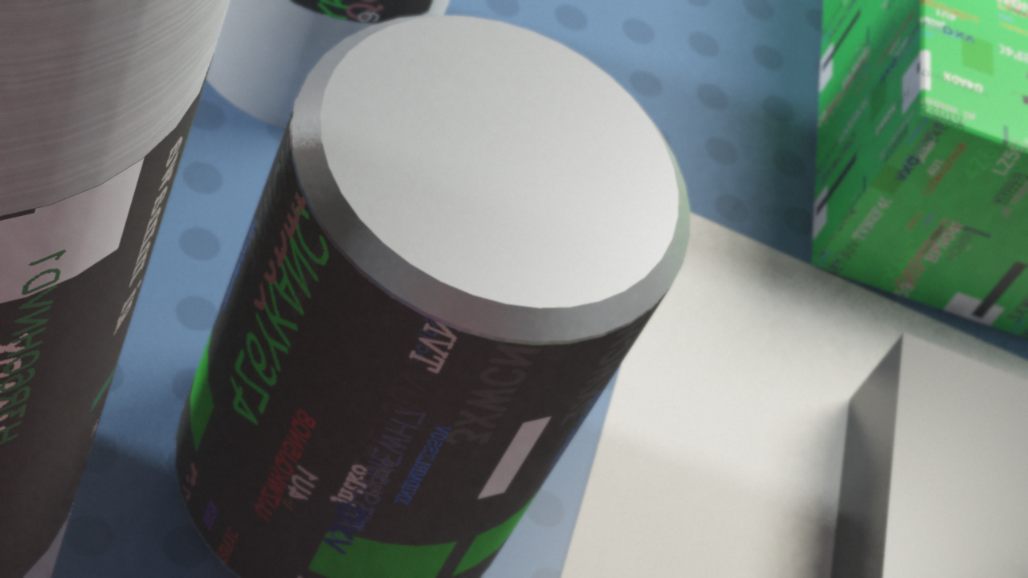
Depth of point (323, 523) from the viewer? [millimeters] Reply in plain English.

Relative to the camera, point (323, 523) sits at a depth of 375 mm.

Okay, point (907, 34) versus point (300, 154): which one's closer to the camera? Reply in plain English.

Of point (907, 34) and point (300, 154), the one in front from the camera's view is point (300, 154).

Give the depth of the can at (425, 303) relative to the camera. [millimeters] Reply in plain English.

Relative to the camera, the can at (425, 303) sits at a depth of 324 mm.

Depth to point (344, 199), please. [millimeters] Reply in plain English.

Relative to the camera, point (344, 199) sits at a depth of 328 mm.

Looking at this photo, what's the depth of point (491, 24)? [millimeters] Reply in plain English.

The distance from the camera to point (491, 24) is 365 mm.

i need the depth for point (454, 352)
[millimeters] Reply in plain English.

In camera coordinates, point (454, 352) has a depth of 330 mm.

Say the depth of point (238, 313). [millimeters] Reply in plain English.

In this image, the depth of point (238, 313) is roughly 366 mm.

